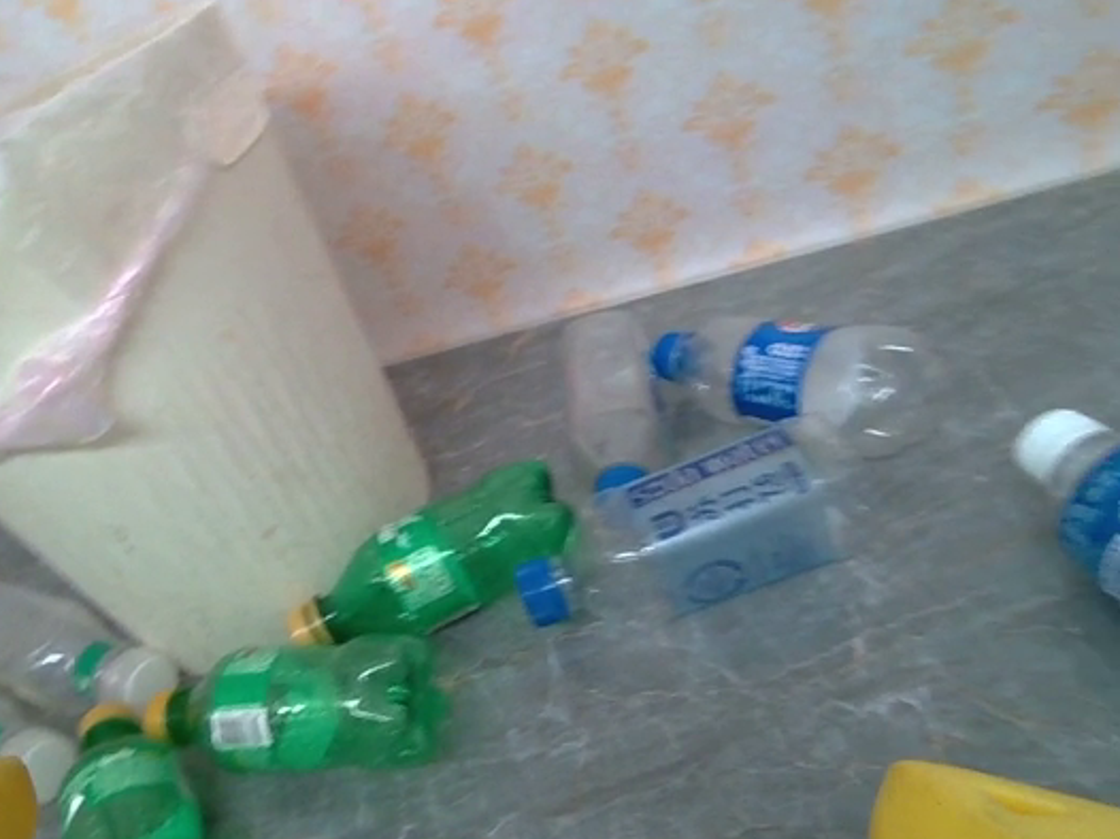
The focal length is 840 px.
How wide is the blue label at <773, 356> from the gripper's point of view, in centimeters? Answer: It measures about 3.8 centimeters.
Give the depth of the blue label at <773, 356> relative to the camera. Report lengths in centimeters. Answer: Looks like 42.5 centimeters.
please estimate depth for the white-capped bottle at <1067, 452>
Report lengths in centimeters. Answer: About 32.4 centimeters from the camera.
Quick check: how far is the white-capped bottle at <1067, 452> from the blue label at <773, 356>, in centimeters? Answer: The distance is about 13.8 centimeters.
